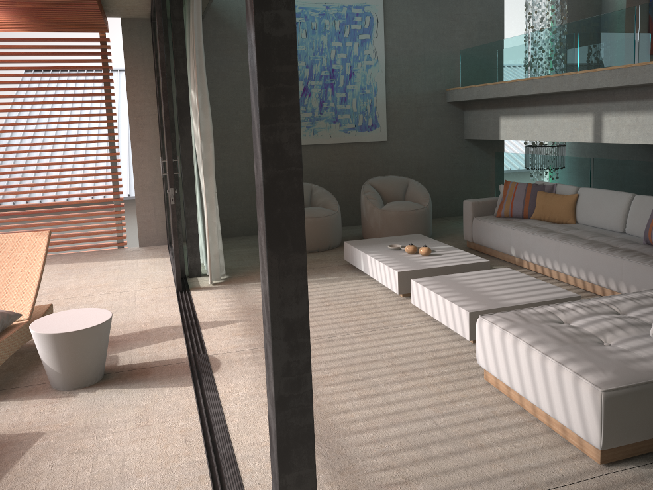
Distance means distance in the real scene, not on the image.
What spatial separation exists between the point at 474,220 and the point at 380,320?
2.56 m

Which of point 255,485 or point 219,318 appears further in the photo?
point 219,318

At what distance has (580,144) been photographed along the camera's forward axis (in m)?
8.88

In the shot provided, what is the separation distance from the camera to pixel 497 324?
325cm

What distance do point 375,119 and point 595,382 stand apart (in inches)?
250

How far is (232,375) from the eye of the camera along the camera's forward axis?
372 centimetres

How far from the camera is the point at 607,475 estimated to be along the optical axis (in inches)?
101

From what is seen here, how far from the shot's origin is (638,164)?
6.44 m

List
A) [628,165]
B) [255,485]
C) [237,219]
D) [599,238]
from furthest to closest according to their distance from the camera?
[237,219] > [628,165] > [599,238] > [255,485]

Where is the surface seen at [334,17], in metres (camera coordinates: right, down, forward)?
(0.11, -3.18, 7.97)

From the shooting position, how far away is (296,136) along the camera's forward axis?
5.54 feet

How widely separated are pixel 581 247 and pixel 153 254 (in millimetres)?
4942

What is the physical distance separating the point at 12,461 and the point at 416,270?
324 cm

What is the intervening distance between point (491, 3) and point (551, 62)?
249 cm

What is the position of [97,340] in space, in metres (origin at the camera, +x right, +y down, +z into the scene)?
(-1.39, 0.57, 3.63)

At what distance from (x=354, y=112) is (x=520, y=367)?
5.89 meters

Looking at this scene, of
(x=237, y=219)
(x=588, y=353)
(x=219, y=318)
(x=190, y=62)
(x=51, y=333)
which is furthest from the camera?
(x=237, y=219)

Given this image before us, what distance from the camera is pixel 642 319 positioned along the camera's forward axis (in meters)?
3.25

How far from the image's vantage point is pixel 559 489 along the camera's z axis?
249 centimetres

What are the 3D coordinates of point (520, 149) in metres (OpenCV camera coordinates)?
(3.16, -1.56, 9.42)

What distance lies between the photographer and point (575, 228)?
5868 mm

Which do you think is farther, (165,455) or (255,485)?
(165,455)

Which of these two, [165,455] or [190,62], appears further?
[190,62]
